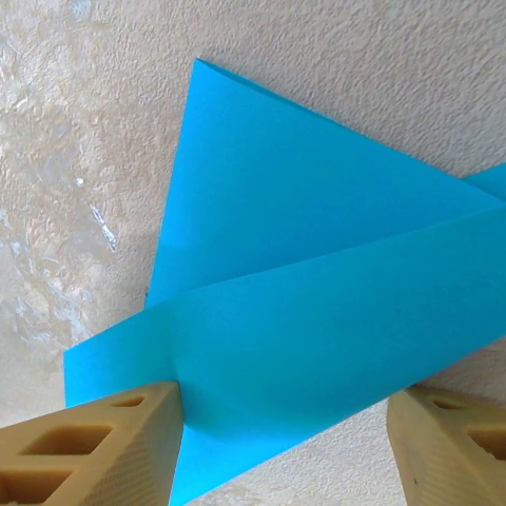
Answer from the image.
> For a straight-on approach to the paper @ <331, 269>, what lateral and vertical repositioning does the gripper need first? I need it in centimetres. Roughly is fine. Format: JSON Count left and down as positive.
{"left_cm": -1, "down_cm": -4}
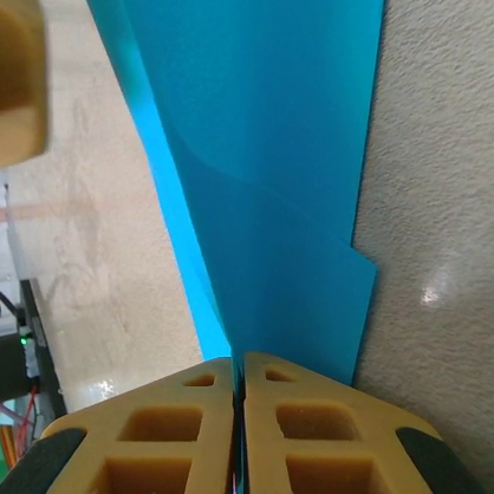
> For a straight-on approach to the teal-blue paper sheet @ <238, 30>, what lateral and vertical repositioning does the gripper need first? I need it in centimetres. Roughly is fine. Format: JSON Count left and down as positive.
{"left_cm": 0, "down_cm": -6}
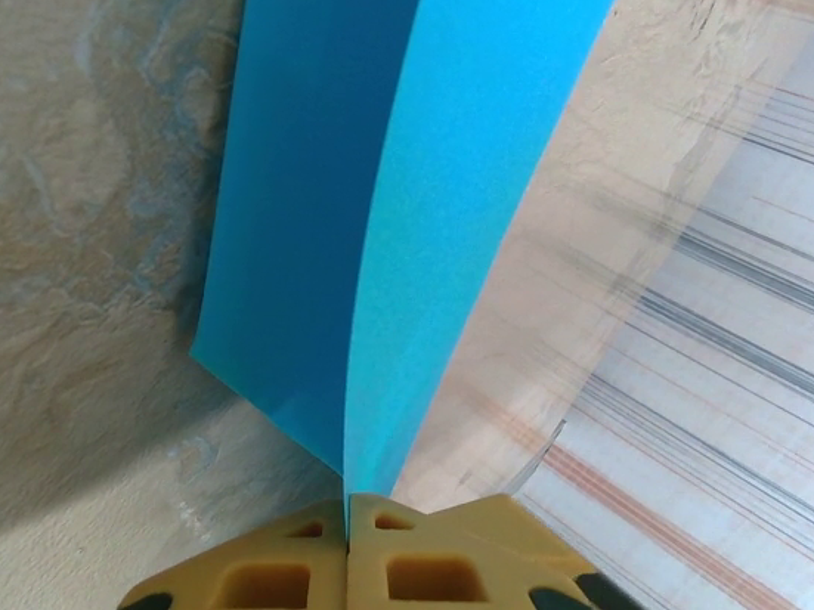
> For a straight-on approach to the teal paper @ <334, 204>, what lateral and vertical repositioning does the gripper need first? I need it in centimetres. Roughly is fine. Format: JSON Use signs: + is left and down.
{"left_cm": 0, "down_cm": -5}
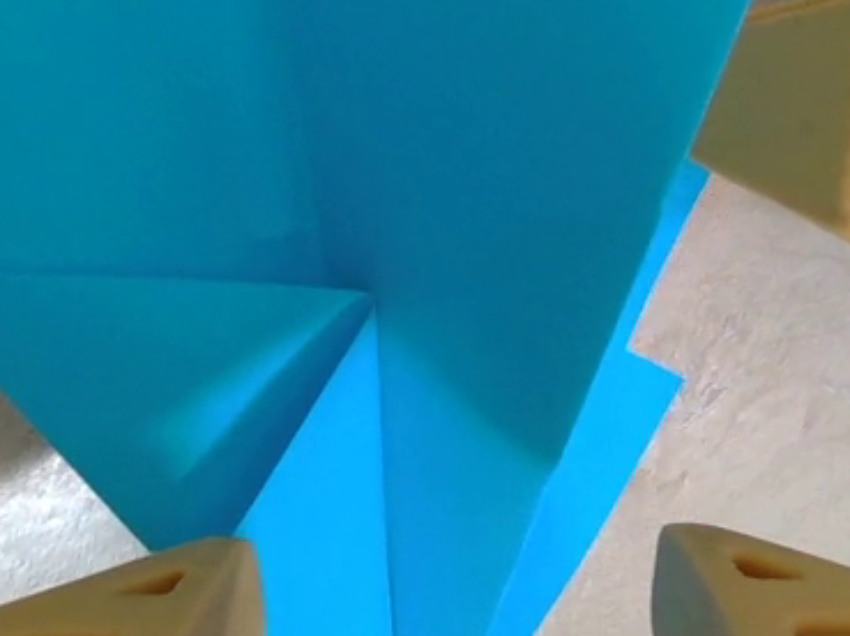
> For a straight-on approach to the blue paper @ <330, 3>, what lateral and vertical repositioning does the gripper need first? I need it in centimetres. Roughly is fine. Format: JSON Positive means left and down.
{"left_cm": 1, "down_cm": -5}
